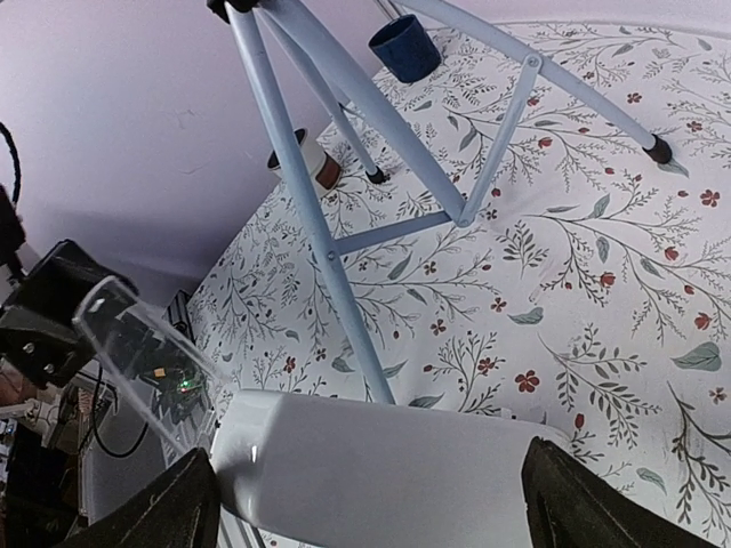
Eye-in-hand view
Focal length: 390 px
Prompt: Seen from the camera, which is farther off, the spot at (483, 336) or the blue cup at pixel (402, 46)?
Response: the blue cup at pixel (402, 46)

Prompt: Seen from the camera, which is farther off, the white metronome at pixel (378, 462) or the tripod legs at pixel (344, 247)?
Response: the tripod legs

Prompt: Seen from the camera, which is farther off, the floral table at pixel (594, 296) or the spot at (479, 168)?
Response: the spot at (479, 168)

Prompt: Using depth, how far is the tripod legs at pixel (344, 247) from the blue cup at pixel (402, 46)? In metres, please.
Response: 0.420 m

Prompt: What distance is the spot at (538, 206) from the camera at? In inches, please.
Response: 12.3 in

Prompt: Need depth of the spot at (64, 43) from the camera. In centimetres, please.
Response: 43.2 cm

